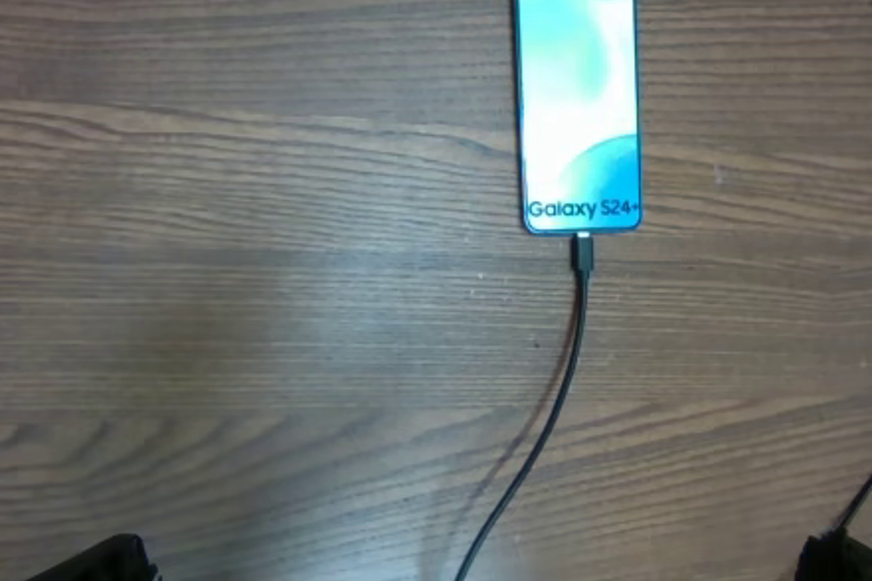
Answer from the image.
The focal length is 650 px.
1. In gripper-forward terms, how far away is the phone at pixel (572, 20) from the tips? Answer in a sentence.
The phone at pixel (572, 20) is 346 millimetres ahead.
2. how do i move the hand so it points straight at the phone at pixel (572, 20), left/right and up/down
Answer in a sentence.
You'd go 64 millimetres to the right and 78 millimetres up.
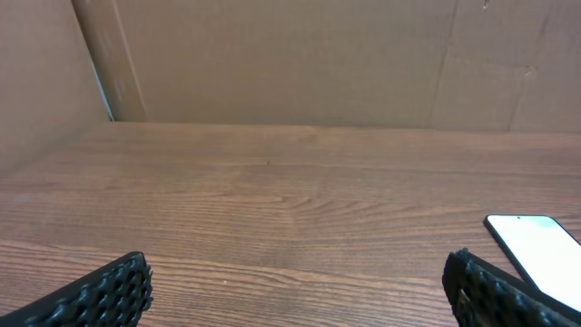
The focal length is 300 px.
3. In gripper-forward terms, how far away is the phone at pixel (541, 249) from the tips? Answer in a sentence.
The phone at pixel (541, 249) is 162 millimetres ahead.
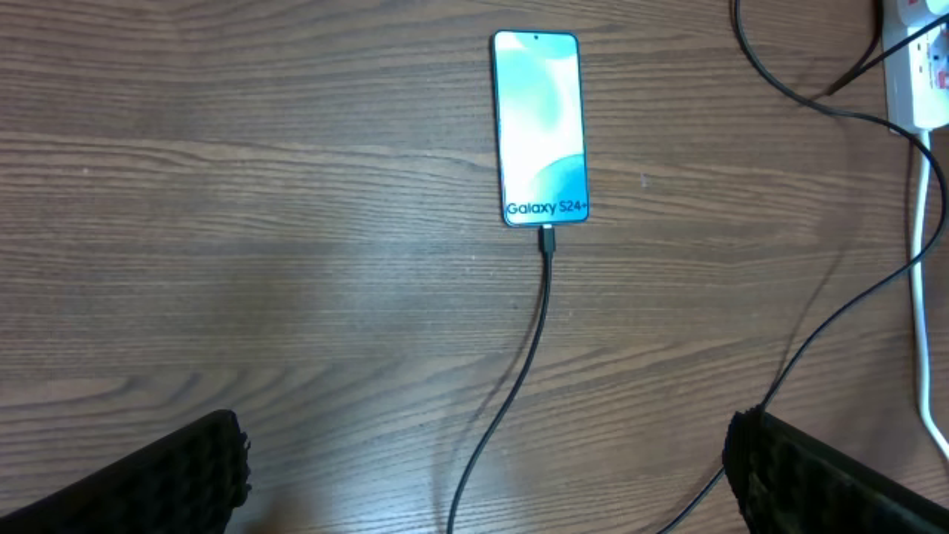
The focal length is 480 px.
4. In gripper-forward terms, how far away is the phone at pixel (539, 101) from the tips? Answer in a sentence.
The phone at pixel (539, 101) is 343 millimetres ahead.
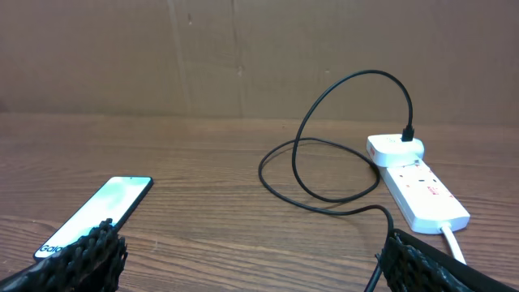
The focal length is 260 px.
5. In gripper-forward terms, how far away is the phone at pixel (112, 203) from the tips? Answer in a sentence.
The phone at pixel (112, 203) is 229 millimetres ahead.
